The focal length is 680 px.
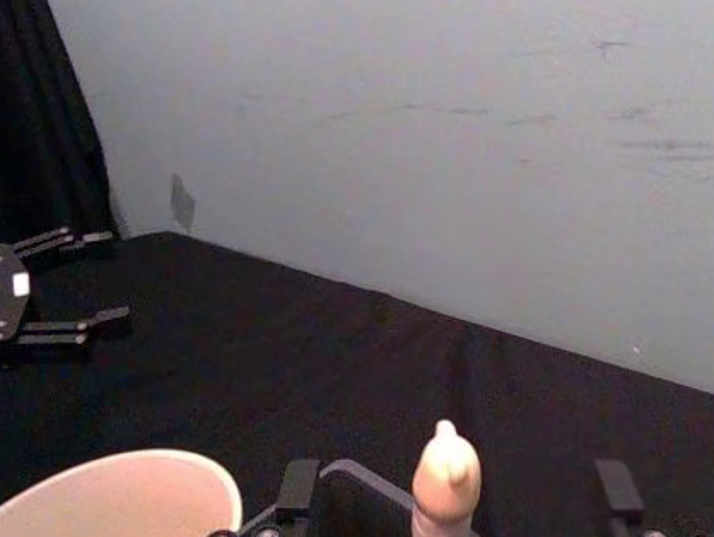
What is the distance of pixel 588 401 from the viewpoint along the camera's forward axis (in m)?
0.426

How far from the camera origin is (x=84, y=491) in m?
0.343

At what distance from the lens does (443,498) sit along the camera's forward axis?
6.41 inches

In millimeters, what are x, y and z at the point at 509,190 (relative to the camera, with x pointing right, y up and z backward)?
(112, 57, -483)

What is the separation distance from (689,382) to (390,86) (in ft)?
1.023

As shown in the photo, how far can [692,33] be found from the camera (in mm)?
347

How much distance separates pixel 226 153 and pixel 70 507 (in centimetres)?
48.2

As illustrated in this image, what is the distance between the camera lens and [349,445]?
432 millimetres

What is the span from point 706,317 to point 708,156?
104 mm

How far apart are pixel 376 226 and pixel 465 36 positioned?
0.203 meters

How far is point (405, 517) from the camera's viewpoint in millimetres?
200

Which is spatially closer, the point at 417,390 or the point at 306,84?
the point at 417,390

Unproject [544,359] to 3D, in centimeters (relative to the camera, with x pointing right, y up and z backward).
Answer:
(13.6, -6.7, -48.0)

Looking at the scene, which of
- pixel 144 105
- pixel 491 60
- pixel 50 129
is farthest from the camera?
pixel 50 129

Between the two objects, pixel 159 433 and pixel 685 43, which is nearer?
pixel 685 43

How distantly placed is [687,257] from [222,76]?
1.626 feet

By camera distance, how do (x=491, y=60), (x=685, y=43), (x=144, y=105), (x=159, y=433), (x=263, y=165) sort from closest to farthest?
(x=685, y=43) → (x=491, y=60) → (x=159, y=433) → (x=263, y=165) → (x=144, y=105)

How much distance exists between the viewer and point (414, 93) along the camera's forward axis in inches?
20.33

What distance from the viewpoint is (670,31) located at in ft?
1.167

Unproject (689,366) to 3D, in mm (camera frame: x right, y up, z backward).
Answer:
(220, -65, -425)

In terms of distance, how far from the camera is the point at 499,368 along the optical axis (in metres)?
0.479

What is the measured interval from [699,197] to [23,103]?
0.887 metres

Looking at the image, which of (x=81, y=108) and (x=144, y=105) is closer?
(x=144, y=105)
